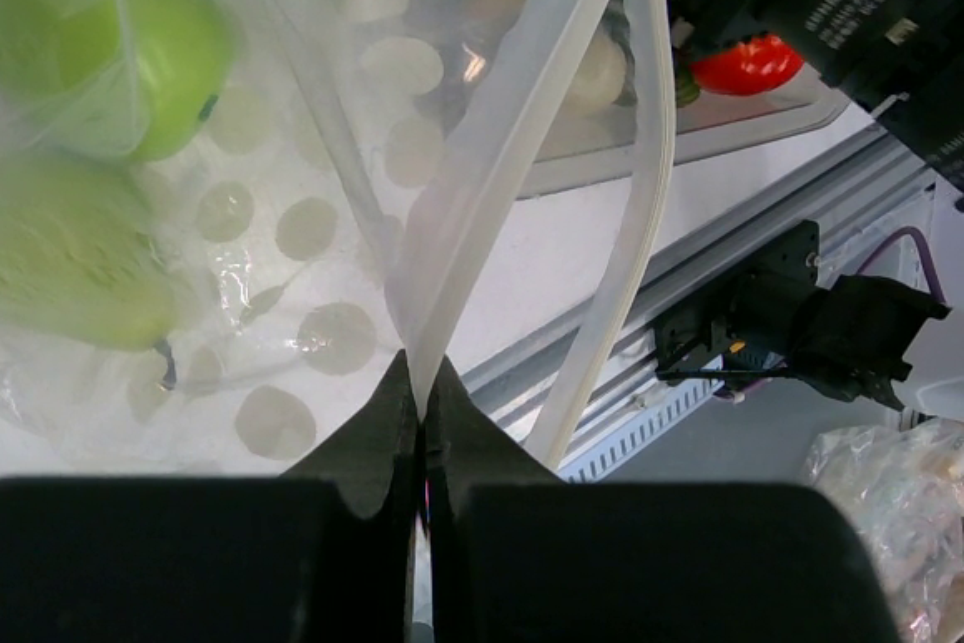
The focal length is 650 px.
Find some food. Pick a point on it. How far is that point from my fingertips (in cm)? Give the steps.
Where the fingertips would meet: pixel (426, 364), depth ≈ 14.9 cm
Food: pixel (45, 248), depth ≈ 27.4 cm
Forward = object depth − fingertip depth = 27.4 − 14.9 = 12.5 cm
Right of the fingertips ≈ -16.4 cm
Down from the fingertips ≈ -3.3 cm
Distance = √(forward² + right² + down²) = √(12.5² + (-16.4)² + (-3.3)²) = 20.9 cm
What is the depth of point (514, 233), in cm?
41.7
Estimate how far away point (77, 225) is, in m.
0.278
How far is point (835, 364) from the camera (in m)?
0.455
